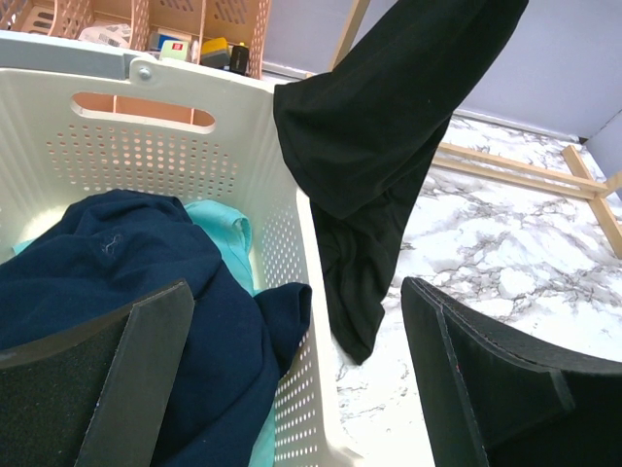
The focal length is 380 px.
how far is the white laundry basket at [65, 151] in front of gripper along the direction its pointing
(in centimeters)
20.5
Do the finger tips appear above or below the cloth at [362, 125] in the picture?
below
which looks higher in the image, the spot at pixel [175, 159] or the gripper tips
the spot at pixel [175, 159]
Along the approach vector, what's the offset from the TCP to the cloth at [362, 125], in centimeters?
15.8
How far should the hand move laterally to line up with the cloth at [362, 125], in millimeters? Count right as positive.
43
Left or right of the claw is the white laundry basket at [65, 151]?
left
